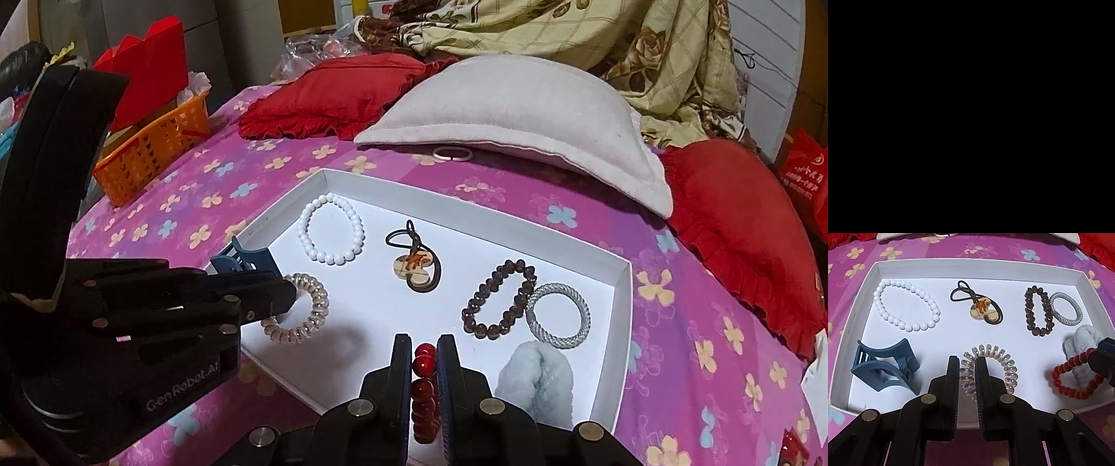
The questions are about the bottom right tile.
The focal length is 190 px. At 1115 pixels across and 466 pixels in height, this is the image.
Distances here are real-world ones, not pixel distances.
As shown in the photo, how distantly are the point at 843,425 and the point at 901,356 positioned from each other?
114mm

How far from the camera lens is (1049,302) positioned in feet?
0.84

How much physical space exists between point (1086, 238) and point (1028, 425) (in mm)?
487

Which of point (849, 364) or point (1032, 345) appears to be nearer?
point (849, 364)

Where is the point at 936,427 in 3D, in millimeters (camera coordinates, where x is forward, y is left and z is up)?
(73, 14, -32)

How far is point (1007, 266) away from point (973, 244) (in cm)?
11.0

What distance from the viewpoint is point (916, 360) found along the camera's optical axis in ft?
0.62

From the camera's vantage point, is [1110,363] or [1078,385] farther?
[1078,385]

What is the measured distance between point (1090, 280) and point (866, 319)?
1.303ft

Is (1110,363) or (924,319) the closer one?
(1110,363)

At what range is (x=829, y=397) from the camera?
14.5 cm

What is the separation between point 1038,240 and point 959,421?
1.276ft

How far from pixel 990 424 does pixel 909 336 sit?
0.569 ft

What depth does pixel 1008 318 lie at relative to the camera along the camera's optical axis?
0.24m

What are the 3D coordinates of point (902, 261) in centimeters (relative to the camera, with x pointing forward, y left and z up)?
(23.9, 9.9, 12.3)

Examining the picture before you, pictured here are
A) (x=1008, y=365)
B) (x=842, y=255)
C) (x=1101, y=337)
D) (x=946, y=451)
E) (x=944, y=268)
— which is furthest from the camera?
(x=842, y=255)

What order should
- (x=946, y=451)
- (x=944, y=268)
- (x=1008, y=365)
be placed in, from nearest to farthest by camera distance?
(x=1008, y=365), (x=946, y=451), (x=944, y=268)

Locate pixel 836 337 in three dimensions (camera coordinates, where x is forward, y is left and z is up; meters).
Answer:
(0.203, 0.174, 0.008)

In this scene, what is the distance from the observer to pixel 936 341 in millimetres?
221

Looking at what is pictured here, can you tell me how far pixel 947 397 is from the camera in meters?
0.09

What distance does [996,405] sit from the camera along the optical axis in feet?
0.27

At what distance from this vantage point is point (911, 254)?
295 mm

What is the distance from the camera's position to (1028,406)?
3.08 inches
